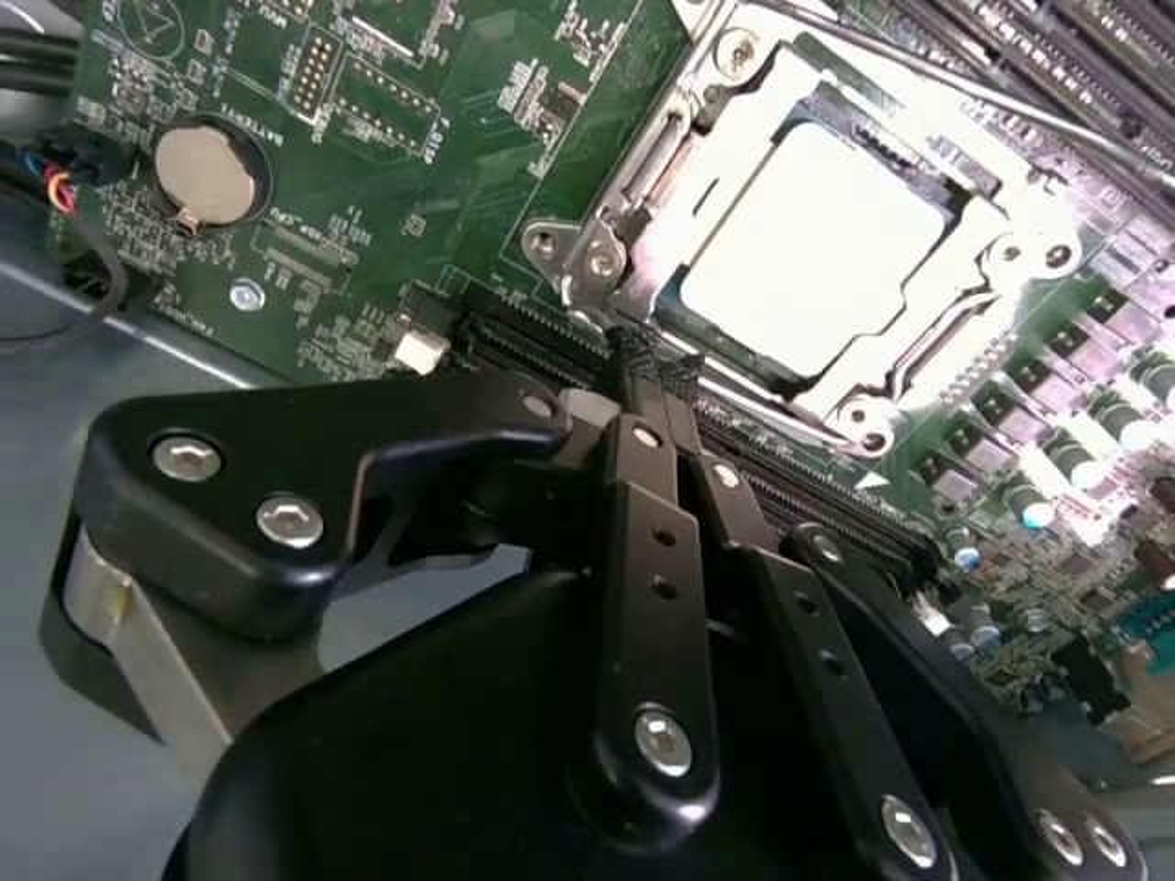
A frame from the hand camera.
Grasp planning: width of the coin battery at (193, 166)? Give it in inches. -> Somewhere near 0.9 in.
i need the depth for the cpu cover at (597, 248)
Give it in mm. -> Somewhere near 150 mm.
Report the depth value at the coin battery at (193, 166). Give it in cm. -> About 14.5 cm.
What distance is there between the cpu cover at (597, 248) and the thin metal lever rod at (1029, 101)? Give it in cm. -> Somewhere around 8.6 cm.
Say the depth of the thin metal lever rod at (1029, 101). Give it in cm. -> It's 13.6 cm away.
